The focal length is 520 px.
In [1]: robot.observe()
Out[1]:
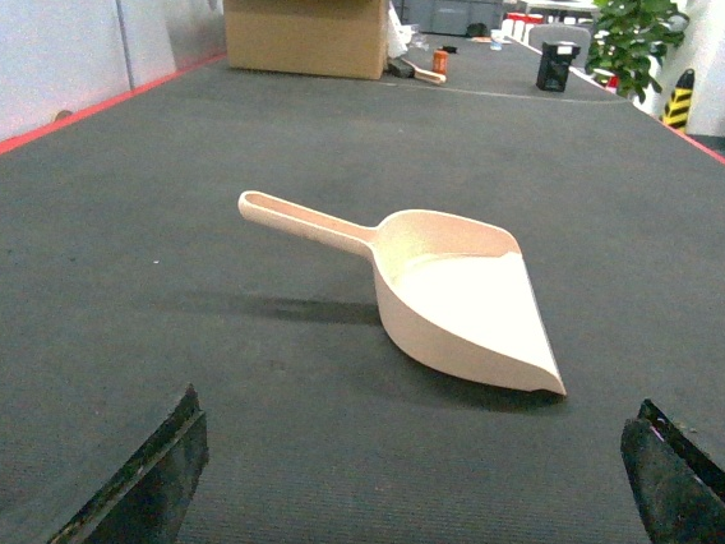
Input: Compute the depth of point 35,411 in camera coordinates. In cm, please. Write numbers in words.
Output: thirty-seven centimetres
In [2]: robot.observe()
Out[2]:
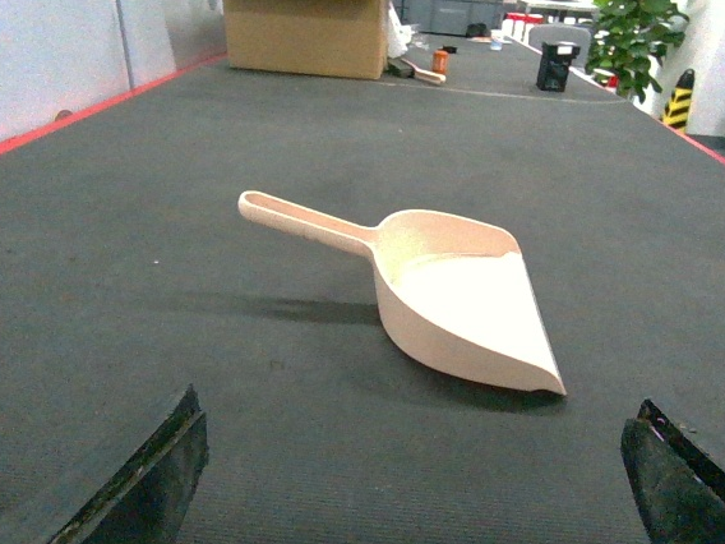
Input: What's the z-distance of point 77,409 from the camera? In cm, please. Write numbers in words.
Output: thirty-seven centimetres
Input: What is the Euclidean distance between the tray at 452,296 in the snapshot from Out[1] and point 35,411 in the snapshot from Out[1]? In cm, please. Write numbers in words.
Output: thirty-six centimetres
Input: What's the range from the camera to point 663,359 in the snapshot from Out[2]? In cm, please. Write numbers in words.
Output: forty-four centimetres
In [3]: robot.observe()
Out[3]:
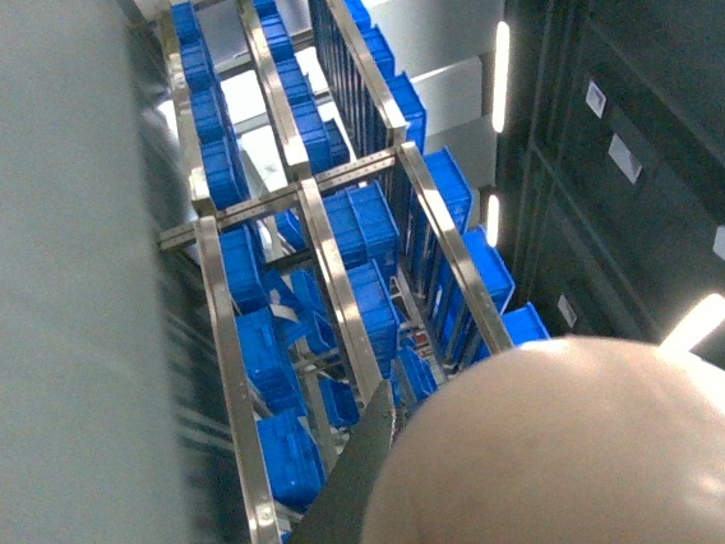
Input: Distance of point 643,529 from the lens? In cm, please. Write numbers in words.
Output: six centimetres
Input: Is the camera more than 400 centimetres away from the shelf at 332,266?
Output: no
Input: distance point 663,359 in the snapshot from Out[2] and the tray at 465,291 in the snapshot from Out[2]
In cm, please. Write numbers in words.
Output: nineteen centimetres
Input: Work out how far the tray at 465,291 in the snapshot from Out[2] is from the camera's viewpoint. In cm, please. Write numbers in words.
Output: fifty-two centimetres
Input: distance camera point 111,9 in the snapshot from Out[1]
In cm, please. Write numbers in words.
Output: one hundred fifteen centimetres
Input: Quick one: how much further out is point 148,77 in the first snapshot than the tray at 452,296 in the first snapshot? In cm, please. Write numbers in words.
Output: eighty-three centimetres
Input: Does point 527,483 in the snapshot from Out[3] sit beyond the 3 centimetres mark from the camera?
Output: yes
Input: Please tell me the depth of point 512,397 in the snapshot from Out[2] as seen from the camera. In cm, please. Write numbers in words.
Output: forty centimetres
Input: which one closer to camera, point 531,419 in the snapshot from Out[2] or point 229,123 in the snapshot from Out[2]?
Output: point 531,419 in the snapshot from Out[2]
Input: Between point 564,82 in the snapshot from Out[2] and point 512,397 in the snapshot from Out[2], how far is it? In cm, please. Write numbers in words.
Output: one hundred forty-four centimetres
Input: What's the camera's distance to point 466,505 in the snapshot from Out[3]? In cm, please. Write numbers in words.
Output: seven centimetres
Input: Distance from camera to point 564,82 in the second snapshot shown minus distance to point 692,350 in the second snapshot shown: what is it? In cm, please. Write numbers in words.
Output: one hundred ten centimetres
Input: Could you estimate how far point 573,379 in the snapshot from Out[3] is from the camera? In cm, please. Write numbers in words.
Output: eight centimetres
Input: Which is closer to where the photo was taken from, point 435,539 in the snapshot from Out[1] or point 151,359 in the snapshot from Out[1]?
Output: point 435,539 in the snapshot from Out[1]
